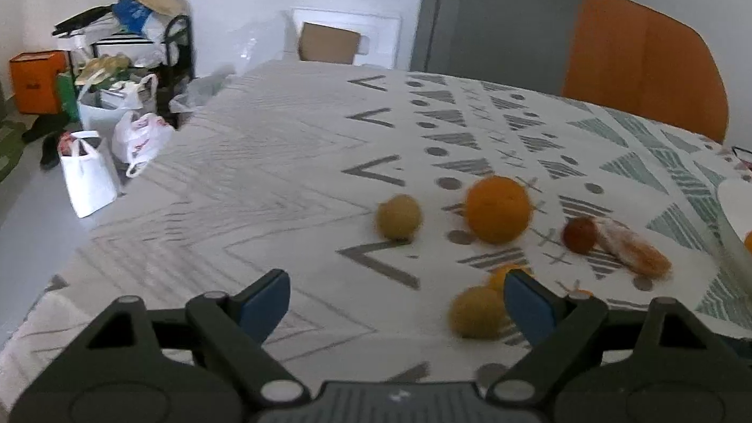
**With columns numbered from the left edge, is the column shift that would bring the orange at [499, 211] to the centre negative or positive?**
negative

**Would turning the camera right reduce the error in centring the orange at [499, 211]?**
yes

